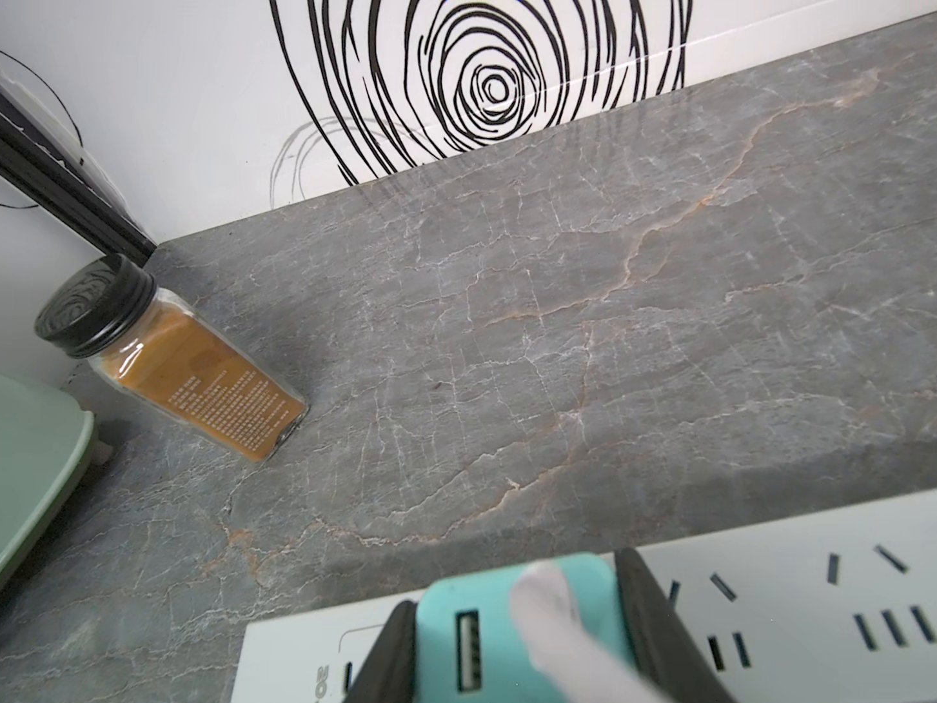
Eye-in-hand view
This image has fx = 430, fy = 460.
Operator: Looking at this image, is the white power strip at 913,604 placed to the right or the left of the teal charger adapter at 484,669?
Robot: right
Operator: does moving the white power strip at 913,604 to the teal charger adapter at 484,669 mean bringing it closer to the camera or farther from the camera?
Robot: closer
